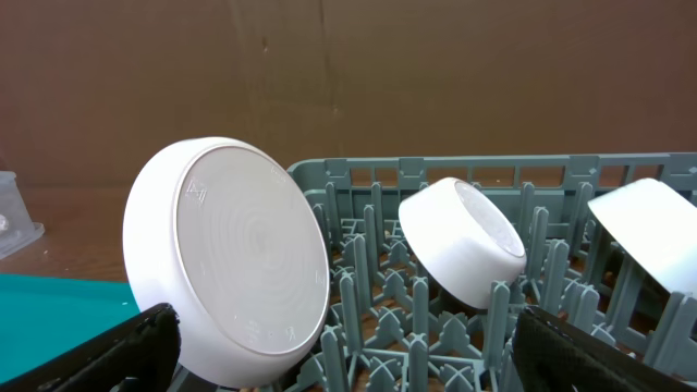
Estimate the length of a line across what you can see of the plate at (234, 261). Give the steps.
True size ≈ 16.6 cm
Opposite edges: (153, 157), (300, 358)
Size in pixels = √((300 − 153)² + (358 − 157)²) = 249 px
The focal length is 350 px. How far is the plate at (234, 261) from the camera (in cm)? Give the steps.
Depth = focal length × true size / size in pixels = 350 × 16.6 / 249 = 23.3 cm
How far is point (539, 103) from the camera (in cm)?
53.5
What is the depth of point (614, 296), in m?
0.28
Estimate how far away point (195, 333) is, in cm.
18.6
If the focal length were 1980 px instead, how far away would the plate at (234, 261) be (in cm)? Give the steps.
Depth = focal length × true size / size in pixels = 1980 × 16.6 / 249 = 132.0 cm
